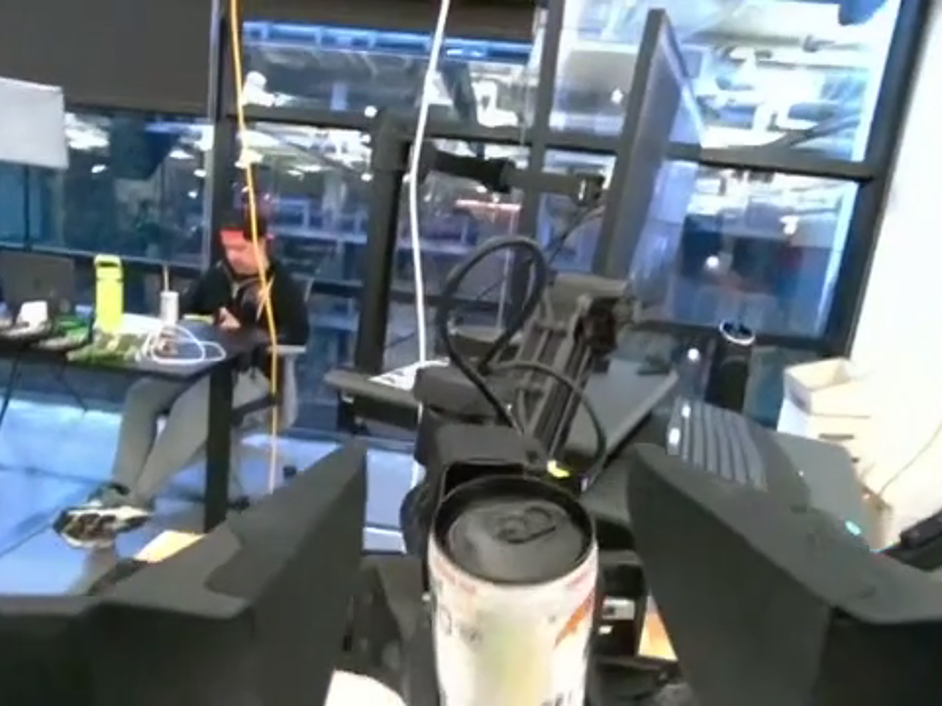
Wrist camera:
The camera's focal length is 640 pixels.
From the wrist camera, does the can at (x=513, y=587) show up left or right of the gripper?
Right.
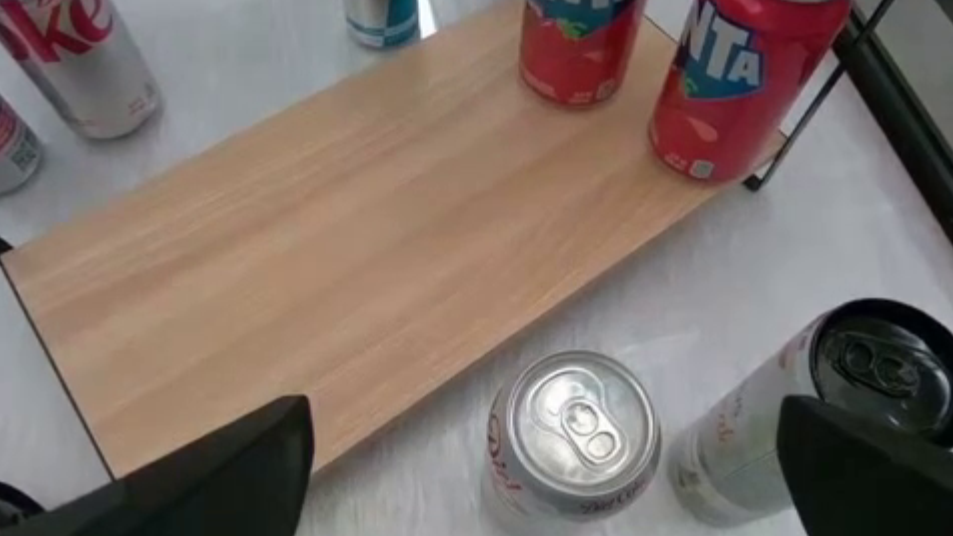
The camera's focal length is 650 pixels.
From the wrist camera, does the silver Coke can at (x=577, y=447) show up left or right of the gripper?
Right.
